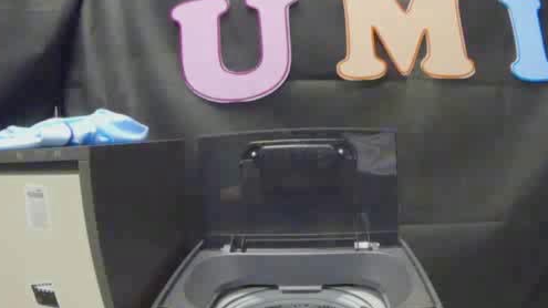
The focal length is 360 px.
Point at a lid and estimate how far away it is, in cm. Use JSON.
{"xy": [296, 183], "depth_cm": 60.7}
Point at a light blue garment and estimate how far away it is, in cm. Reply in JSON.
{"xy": [103, 127], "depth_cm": 46.4}
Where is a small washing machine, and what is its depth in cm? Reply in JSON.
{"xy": [300, 257], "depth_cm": 57.9}
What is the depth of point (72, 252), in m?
0.352
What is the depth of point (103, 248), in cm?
35.7
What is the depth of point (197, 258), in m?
0.599
